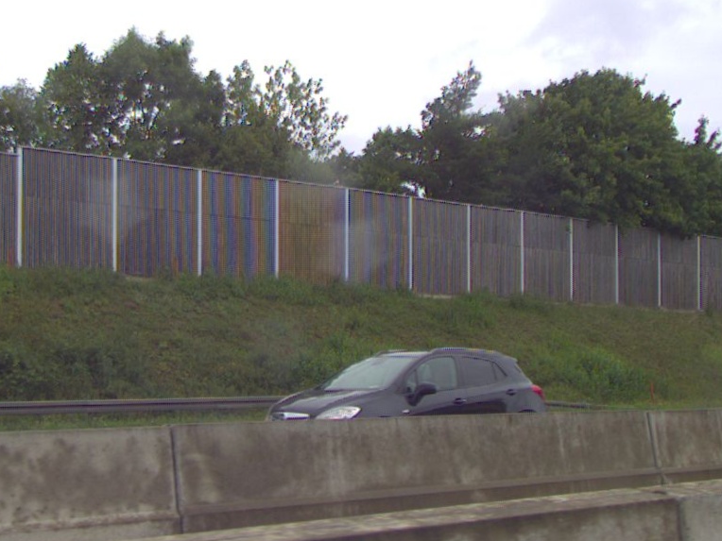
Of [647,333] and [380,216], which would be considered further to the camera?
[647,333]

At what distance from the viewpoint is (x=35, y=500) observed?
6.12m

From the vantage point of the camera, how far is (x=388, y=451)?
27.5 feet

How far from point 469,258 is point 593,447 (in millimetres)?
39728

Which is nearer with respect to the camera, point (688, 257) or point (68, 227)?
point (68, 227)

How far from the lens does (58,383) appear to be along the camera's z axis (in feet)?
87.4

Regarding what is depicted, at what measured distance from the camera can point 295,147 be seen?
42366 mm

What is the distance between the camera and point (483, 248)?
50.5 m

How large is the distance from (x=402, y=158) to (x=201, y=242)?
538 inches

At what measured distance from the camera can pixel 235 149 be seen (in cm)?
4131

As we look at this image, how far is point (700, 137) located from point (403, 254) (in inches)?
1061

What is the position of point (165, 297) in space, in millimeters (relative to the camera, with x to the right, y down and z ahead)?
(-7343, 948, 34478)

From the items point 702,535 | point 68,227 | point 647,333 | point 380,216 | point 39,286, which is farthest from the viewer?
point 647,333

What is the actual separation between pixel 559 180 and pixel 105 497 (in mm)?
51048

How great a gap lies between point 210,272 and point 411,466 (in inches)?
1165

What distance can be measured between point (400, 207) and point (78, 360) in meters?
22.3

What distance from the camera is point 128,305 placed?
33.0m

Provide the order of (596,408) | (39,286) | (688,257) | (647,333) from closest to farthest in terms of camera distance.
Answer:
(596,408)
(39,286)
(647,333)
(688,257)

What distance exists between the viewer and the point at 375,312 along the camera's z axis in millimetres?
41202

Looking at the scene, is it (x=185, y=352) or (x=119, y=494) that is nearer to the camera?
(x=119, y=494)

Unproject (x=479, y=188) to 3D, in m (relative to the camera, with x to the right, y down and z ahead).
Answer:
(5.89, -4.03, 51.02)

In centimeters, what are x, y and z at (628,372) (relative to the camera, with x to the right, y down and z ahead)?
(1147, 441, 4376)

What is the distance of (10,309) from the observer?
96.6 ft
